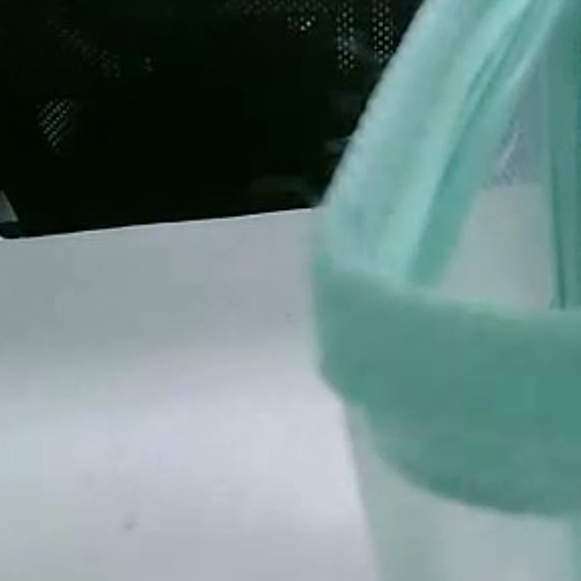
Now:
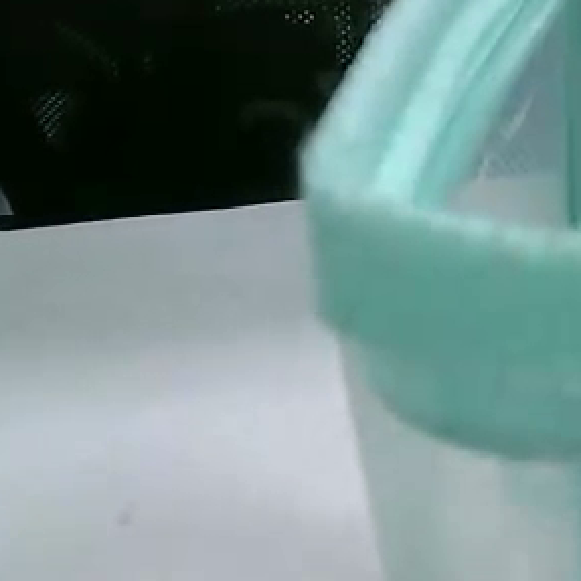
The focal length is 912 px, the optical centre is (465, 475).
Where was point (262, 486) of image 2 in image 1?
[265, 491]
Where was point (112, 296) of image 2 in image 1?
[117, 303]
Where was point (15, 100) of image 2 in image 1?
[20, 107]
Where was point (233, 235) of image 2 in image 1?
[237, 243]
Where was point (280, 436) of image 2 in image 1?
[283, 441]
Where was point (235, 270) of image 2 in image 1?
[239, 277]
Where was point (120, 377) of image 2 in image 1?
[125, 383]
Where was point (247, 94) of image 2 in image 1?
[250, 102]
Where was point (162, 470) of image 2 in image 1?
[167, 475]
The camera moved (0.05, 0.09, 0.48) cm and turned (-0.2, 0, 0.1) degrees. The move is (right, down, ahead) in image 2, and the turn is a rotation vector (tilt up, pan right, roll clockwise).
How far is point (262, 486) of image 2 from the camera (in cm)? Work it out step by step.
Match in image 1: (265, 491)
Lens distortion: small
Without the rotation = (265, 491) rotated by (0.2, 0, -0.1) degrees = (265, 488)
Parallax in x = 265 - 262 = 3 px, too small to triangulate
Depth by eye: about 35.6 cm
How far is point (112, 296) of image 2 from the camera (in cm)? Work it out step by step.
Match in image 1: (117, 303)
Lens distortion: small
Without the rotation = (117, 303) rotated by (0.2, 0, -0.1) degrees = (116, 300)
Parallax in x = 116 - 112 = 4 px, too small to triangulate
Depth by eye: about 43.8 cm
